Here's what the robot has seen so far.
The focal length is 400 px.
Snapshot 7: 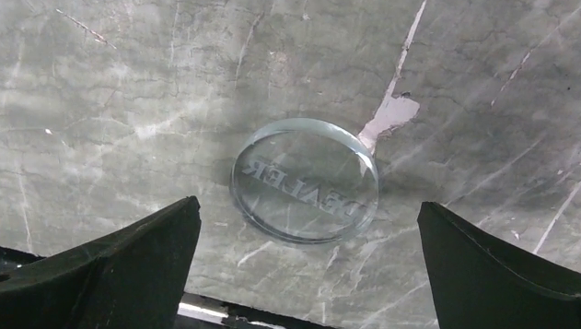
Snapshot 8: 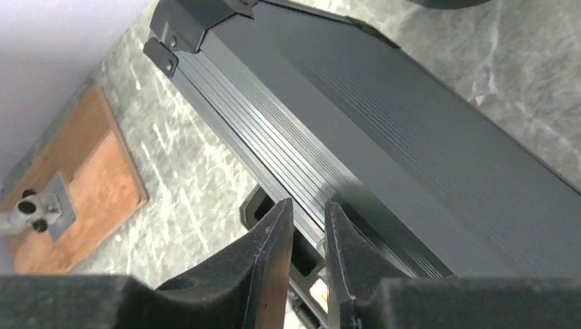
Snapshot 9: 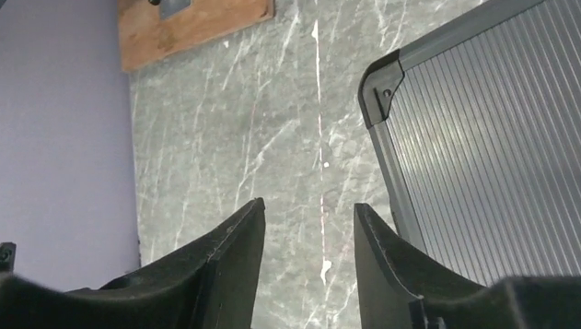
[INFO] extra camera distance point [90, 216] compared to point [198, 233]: 15.1 centimeters
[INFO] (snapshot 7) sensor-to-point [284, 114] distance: 14.5 centimeters
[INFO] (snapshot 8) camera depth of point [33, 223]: 72.0 centimeters
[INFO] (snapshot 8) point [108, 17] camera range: 61.5 centimeters
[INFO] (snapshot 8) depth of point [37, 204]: 72.4 centimeters
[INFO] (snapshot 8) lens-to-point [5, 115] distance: 73.0 centimeters
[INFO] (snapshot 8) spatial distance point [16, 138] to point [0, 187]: 21.2 centimeters
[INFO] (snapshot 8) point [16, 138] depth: 80.3 centimeters
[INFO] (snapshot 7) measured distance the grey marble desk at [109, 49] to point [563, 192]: 17.3 centimeters
